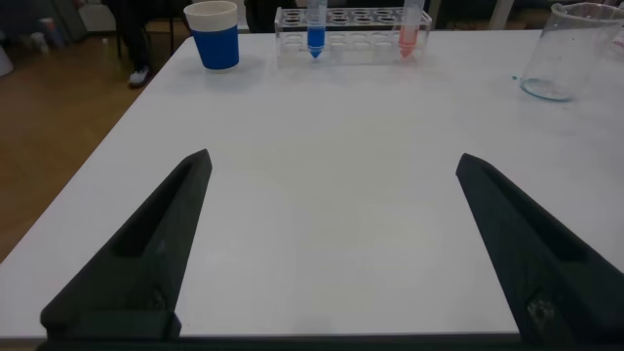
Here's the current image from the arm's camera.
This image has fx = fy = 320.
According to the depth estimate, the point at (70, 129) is 1.682 meters from the camera.
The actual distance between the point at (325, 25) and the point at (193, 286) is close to 0.412 meters.
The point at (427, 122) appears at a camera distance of 0.393 meters.
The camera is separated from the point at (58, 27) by 2.542 meters.
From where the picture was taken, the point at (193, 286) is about 0.239 meters away.
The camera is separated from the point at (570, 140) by 0.361 meters.
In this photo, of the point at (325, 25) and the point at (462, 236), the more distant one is the point at (325, 25).
